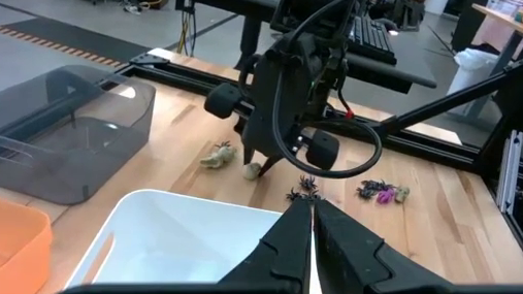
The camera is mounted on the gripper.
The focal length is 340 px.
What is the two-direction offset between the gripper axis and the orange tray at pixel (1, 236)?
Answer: left by 26.9 cm and down by 11.8 cm
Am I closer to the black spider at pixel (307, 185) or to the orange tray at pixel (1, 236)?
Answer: orange tray
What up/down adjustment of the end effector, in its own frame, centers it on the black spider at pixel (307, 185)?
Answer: down by 15.8 cm
